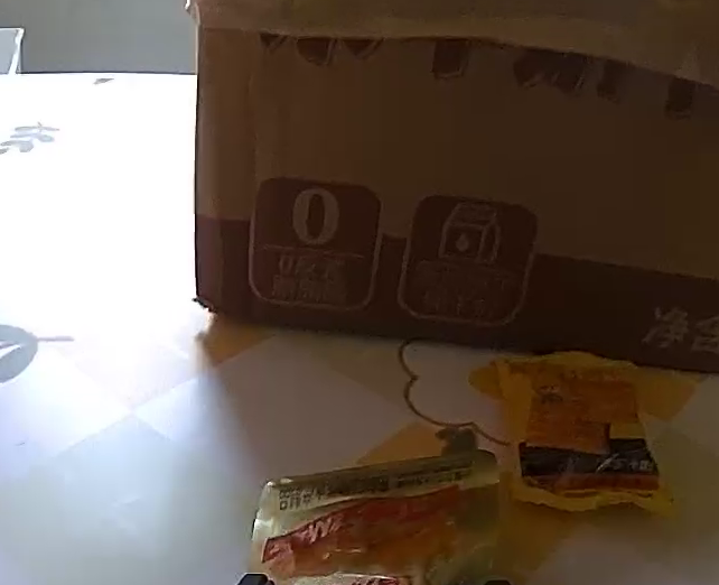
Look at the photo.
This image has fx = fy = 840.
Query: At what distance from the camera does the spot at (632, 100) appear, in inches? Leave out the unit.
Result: 9
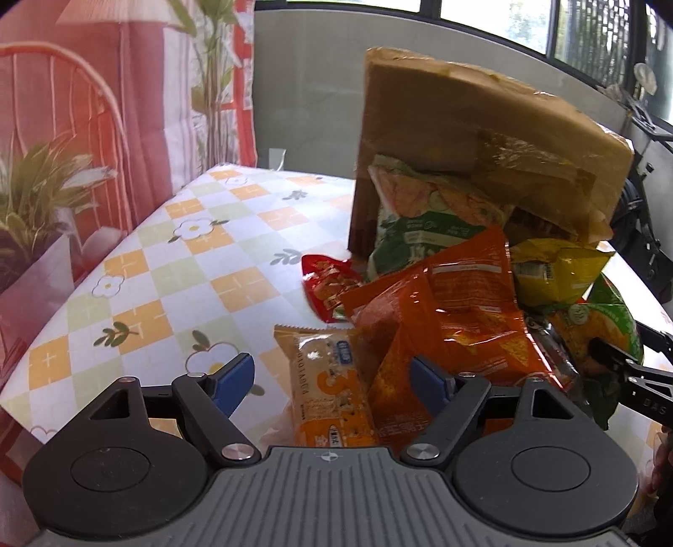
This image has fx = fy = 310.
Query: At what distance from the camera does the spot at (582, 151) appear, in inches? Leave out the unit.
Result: 8
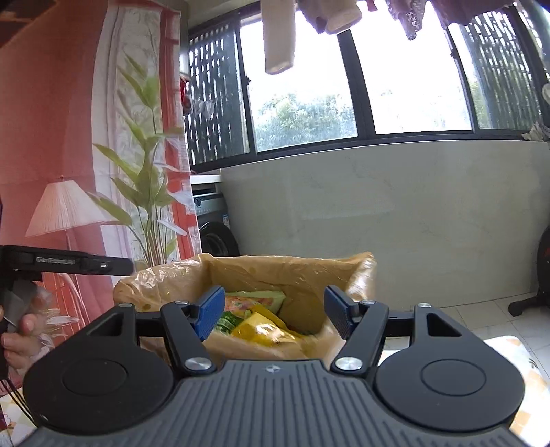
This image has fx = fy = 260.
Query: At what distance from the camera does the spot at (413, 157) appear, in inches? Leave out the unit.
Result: 48
